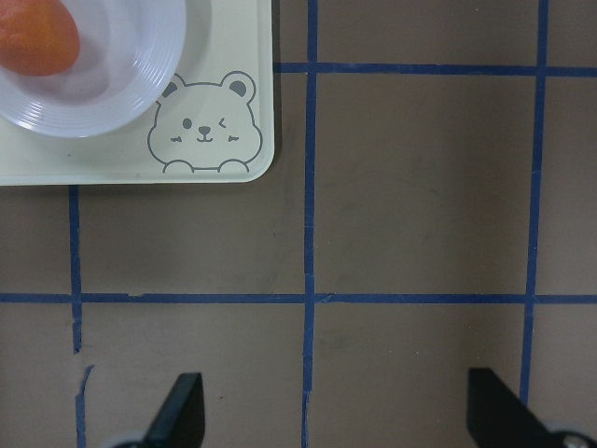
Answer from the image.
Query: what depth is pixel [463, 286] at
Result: 461 mm
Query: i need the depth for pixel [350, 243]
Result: 455 mm
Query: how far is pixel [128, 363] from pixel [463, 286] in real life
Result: 364 mm
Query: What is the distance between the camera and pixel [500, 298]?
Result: 463 mm
